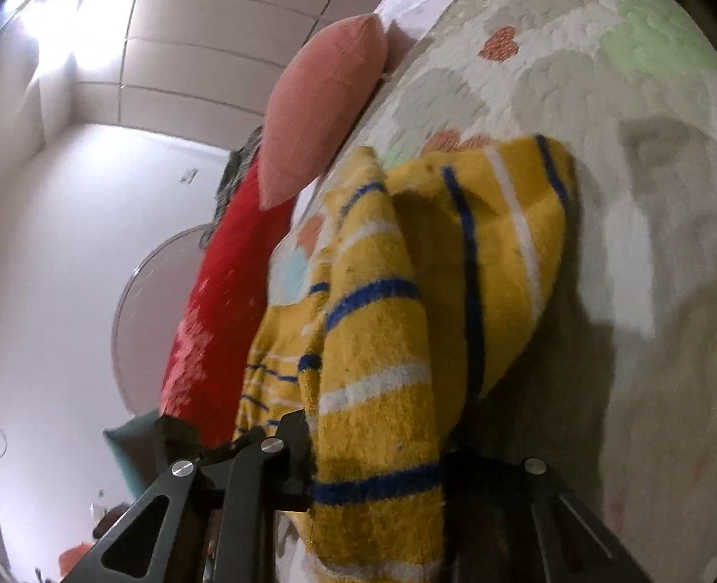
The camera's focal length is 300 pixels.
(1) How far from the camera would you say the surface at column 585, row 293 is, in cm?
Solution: 8.9 centimeters.
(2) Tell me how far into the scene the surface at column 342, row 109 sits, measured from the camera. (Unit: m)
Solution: 0.408 meters.
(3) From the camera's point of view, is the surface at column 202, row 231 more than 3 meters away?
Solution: No.
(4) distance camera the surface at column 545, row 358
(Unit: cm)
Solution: 9.9 centimeters.
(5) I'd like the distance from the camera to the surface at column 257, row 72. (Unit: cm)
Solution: 154.7 centimeters.
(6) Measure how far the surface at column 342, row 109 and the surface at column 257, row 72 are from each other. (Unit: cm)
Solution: 179.9 centimeters.
